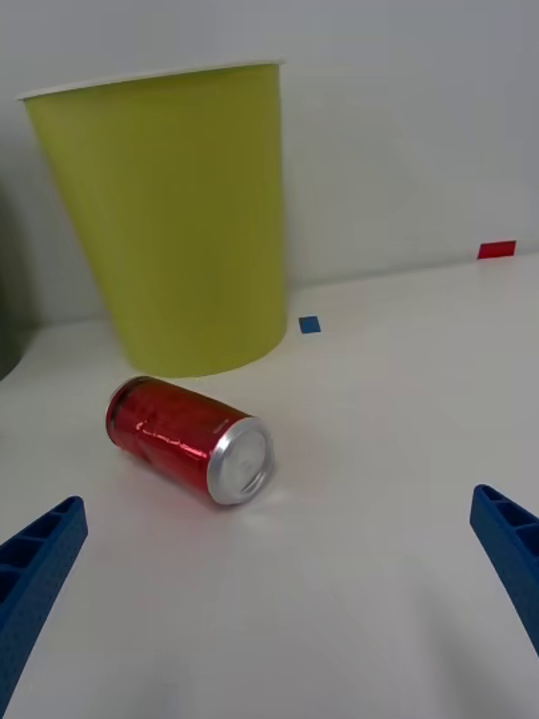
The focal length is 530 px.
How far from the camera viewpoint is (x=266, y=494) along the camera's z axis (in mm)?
312

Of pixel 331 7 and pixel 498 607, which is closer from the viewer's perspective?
pixel 498 607

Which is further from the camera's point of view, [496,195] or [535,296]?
[496,195]

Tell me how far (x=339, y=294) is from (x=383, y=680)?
418 millimetres

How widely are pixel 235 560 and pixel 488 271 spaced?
1.483 feet

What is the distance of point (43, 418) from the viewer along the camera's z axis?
42.2 cm

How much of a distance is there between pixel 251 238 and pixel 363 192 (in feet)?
0.684

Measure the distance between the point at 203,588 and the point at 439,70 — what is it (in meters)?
0.512

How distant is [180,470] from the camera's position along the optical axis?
30.0cm

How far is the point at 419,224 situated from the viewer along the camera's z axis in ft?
1.923

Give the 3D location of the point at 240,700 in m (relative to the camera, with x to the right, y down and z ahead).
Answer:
(-0.011, 0.137, 0.209)

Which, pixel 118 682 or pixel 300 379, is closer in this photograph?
pixel 118 682

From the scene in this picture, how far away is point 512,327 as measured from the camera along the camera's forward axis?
0.454 meters

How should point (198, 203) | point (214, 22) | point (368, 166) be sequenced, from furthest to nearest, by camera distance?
point (368, 166)
point (214, 22)
point (198, 203)

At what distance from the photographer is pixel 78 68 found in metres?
0.479

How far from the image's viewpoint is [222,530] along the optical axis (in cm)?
29.2

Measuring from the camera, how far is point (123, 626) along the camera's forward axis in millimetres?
246

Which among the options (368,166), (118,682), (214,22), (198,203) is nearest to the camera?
(118,682)

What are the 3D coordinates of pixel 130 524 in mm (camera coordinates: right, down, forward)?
(-81, 96, 305)

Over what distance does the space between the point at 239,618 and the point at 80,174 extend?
30.5cm

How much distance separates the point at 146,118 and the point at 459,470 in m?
0.294

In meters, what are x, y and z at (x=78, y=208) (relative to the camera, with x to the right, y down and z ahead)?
(-0.144, -0.114, 0.395)

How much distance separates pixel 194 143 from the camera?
1.155ft
